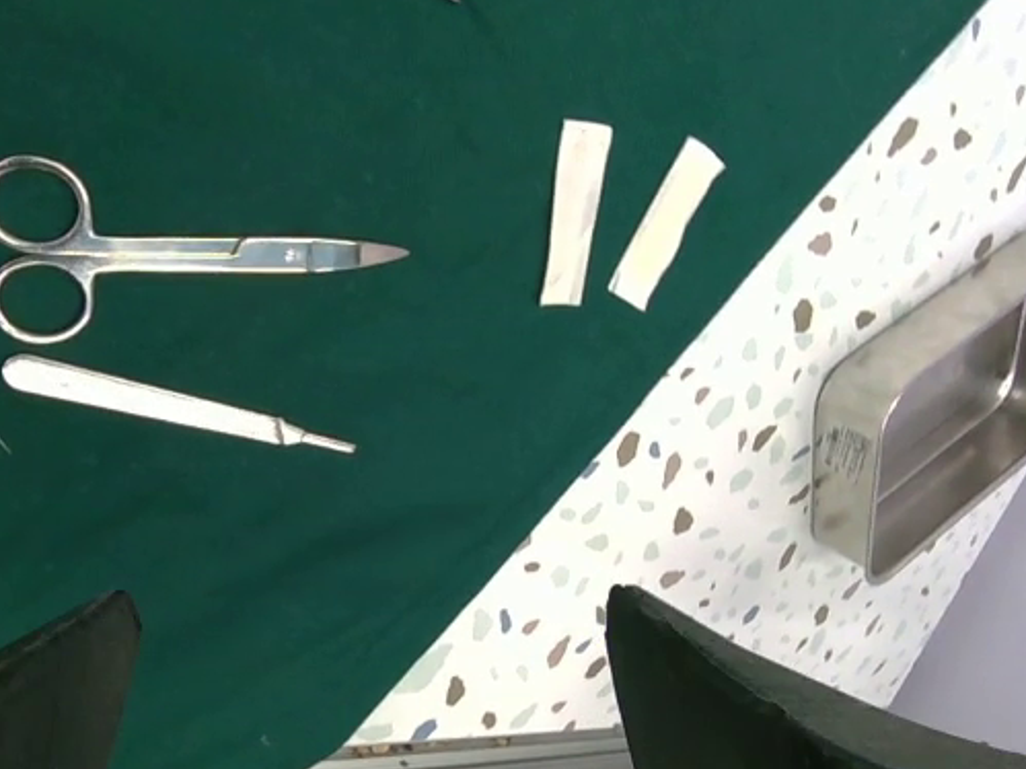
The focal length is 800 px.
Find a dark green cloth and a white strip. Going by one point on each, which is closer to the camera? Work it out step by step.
Dark green cloth: pixel (323, 99), depth: about 24.8 cm
White strip: pixel (656, 243), depth: about 34.3 cm
Depths: 24.8 < 34.3
Closer: dark green cloth
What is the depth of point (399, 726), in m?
0.392
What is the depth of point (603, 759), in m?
0.511
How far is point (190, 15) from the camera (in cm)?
21.9
